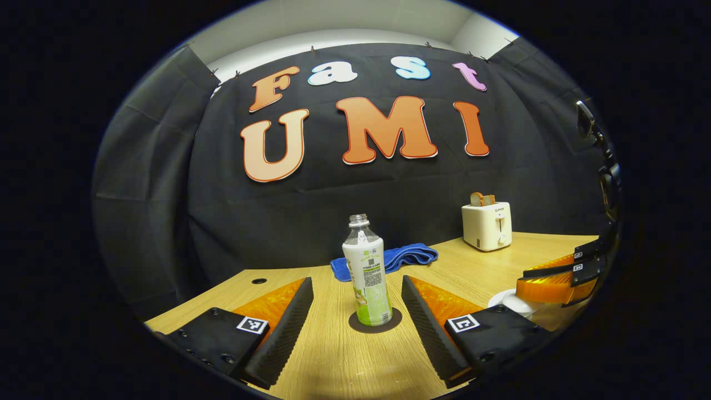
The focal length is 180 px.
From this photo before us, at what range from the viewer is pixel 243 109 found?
63.8cm

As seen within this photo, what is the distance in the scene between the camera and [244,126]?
2.040ft

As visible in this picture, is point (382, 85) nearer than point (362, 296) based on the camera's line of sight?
No

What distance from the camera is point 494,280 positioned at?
274mm

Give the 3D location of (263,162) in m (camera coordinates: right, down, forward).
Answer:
(-0.348, -0.174, 0.593)

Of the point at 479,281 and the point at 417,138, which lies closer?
the point at 479,281

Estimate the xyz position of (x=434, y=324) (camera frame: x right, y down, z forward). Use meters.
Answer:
(0.044, 0.077, 0.069)

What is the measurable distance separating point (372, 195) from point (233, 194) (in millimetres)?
547

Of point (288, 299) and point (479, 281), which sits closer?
point (288, 299)

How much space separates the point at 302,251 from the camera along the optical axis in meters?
0.606

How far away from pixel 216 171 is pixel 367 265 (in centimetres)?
77.4

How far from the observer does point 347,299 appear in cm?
33.6

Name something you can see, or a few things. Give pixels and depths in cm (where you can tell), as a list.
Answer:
- bottle (366, 278): 21.3 cm
- dark coaster (375, 329): 21.0 cm
- white cup (508, 300)

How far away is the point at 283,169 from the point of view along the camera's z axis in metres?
0.587

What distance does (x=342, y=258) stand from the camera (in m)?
0.580

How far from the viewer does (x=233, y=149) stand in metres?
0.605

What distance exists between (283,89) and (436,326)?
3.219 ft

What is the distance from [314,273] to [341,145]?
50.2cm
